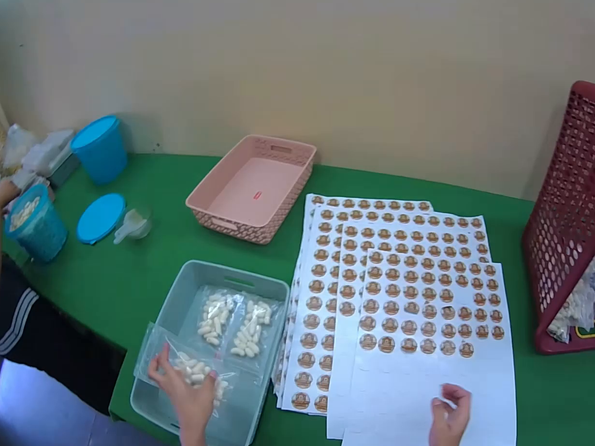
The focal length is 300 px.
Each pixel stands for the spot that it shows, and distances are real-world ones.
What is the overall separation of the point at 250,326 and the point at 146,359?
20.8 cm

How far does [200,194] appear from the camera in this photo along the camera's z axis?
2.303ft

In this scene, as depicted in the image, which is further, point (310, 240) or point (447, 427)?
point (310, 240)

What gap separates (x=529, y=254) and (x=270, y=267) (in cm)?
60.3

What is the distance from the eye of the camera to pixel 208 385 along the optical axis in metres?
0.355

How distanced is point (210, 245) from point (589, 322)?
0.931 metres

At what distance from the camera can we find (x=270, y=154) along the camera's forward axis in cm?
86.2

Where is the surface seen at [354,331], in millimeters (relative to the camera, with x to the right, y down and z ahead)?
(102, 203, 520)

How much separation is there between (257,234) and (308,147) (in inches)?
12.16

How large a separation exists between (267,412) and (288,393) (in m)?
0.052

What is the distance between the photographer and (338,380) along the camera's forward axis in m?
0.461

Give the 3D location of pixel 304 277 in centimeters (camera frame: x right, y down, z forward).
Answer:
(1.4, 11.1, 60.6)

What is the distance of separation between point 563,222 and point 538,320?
0.670ft

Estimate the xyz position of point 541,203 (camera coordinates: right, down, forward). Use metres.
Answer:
(0.532, -0.051, 0.490)

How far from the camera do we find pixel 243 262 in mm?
655

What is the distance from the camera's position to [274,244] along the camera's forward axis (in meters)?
0.671

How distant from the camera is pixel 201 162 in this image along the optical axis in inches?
32.94

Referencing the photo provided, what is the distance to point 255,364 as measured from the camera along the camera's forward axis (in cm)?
48.6

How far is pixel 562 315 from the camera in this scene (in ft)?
1.360
